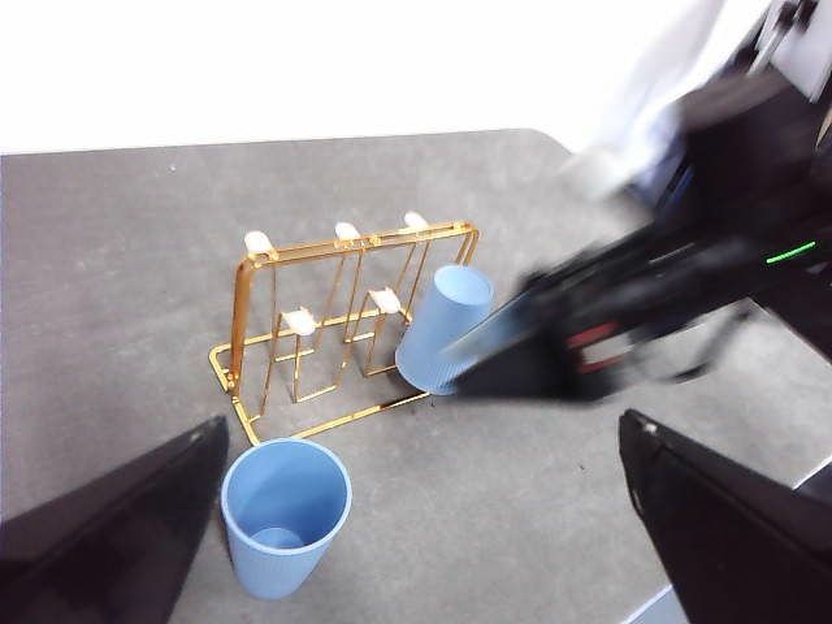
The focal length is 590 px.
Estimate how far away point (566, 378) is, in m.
0.28
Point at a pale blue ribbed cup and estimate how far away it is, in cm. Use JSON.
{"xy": [287, 490], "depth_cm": 44.8}
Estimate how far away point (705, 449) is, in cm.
11.1
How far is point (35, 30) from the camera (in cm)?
65.6
